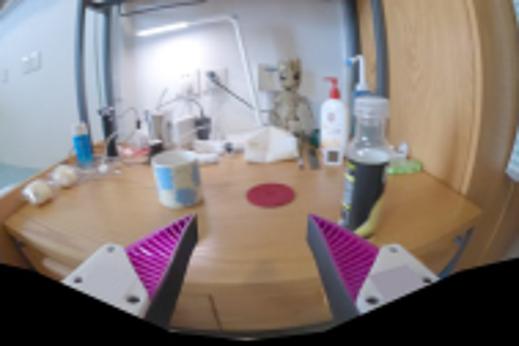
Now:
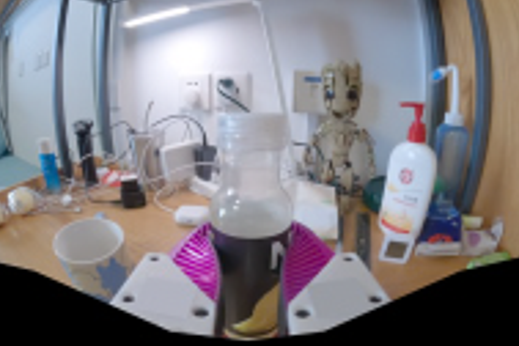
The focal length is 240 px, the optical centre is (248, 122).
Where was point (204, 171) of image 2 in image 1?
[203, 134]
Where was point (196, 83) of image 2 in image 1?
[188, 75]
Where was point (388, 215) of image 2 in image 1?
[325, 142]
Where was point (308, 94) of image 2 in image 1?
[268, 79]
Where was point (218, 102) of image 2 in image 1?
[205, 88]
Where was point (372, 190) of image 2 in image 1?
[313, 134]
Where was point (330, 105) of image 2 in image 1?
[284, 84]
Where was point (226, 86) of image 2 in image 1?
[211, 76]
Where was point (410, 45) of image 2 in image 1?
[334, 43]
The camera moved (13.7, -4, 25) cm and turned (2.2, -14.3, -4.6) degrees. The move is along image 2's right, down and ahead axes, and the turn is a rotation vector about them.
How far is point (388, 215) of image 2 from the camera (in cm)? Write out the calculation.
Match in image 1: (325, 142)
Lens distortion: too large to triangulate
Depth ≈ 29.0 cm
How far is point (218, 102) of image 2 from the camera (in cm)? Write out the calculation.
Match in image 1: (205, 88)
Lens distortion: small
Corrected for the turn = (205, 88) rotated by (-2.2, 14.3, 4.6) degrees = (268, 97)
Shift in x = 268 − 218 = 50 px
Pixels from centre = 268 − 248 = 20 px
Depth = (focal length × move right − pixels from centre × move ahead) ÷ shift = (240 × 13.7 − 20 × 25) ÷ 50 = (3288 − 500) ÷ 50 = 2788 ÷ 50 = 55.8 cm
